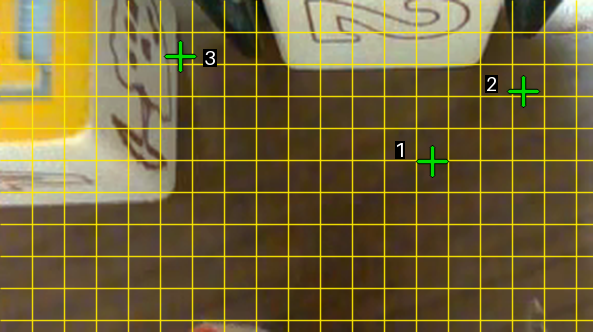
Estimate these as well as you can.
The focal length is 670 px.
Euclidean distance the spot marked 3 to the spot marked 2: 5.2 cm.
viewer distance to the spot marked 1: 9.9 cm.
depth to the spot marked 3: 10.7 cm.
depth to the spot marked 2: 10.0 cm.
